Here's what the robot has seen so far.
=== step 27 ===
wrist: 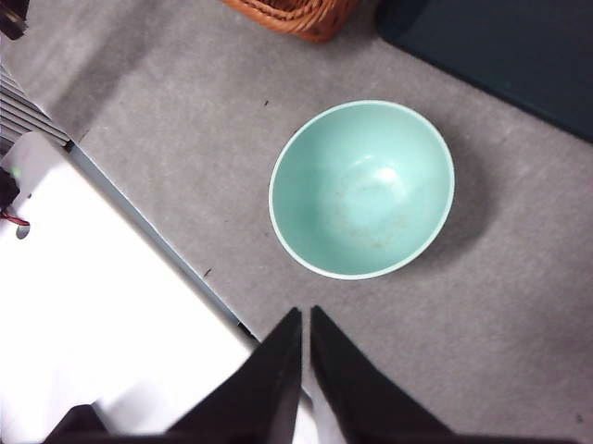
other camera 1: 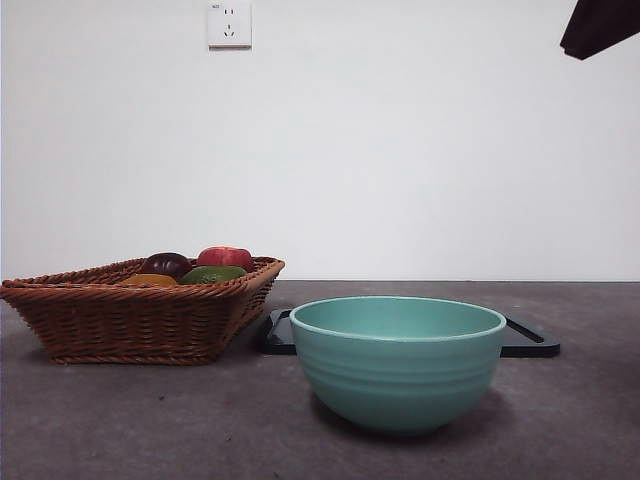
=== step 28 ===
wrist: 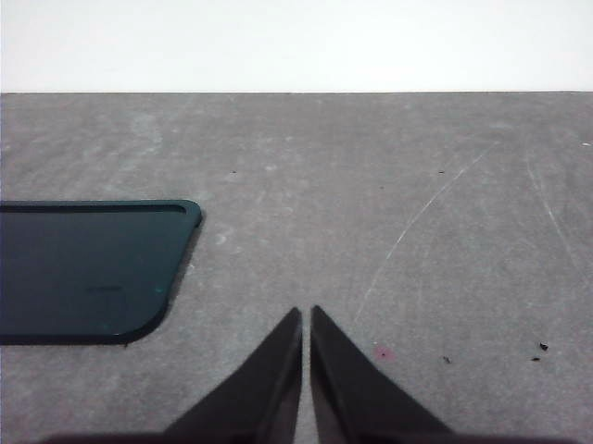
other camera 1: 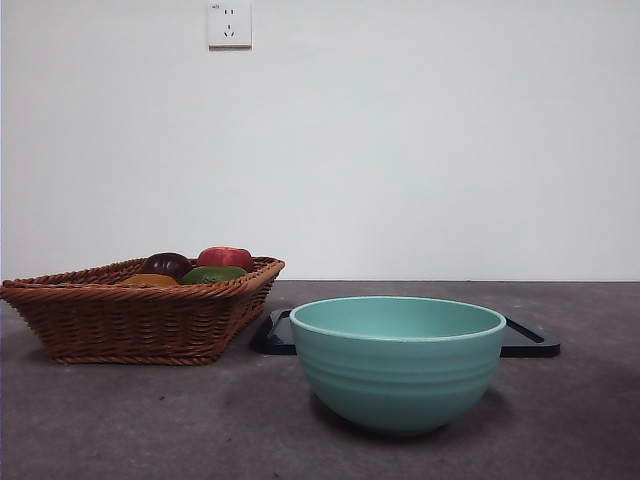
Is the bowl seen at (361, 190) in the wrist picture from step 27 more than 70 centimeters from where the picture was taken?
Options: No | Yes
No

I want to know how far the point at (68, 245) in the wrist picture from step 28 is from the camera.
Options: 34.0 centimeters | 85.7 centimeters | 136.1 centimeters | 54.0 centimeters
34.0 centimeters

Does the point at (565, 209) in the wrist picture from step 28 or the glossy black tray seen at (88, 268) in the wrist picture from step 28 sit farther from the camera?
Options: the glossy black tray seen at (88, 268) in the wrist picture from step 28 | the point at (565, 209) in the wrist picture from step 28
the point at (565, 209) in the wrist picture from step 28

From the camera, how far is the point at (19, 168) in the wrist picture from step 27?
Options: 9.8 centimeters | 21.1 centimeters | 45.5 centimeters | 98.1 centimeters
45.5 centimeters

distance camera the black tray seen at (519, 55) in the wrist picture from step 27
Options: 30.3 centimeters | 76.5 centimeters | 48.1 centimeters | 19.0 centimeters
30.3 centimeters

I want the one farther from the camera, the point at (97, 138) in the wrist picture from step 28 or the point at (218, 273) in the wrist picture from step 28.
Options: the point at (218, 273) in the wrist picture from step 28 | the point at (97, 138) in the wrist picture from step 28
the point at (97, 138) in the wrist picture from step 28

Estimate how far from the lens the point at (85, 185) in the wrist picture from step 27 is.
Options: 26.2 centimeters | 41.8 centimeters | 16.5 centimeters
41.8 centimeters

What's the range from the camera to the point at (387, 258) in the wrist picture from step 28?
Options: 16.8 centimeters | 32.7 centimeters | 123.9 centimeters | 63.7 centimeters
32.7 centimeters

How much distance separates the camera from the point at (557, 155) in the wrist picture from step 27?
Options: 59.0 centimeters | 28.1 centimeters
28.1 centimeters

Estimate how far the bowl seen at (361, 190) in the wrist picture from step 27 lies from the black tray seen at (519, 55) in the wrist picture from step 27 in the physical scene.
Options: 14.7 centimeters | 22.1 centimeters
14.7 centimeters

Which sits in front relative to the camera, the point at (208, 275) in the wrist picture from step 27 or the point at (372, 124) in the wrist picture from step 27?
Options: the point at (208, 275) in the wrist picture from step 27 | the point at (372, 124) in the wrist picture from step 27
the point at (372, 124) in the wrist picture from step 27

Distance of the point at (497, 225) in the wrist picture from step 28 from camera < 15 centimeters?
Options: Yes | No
No

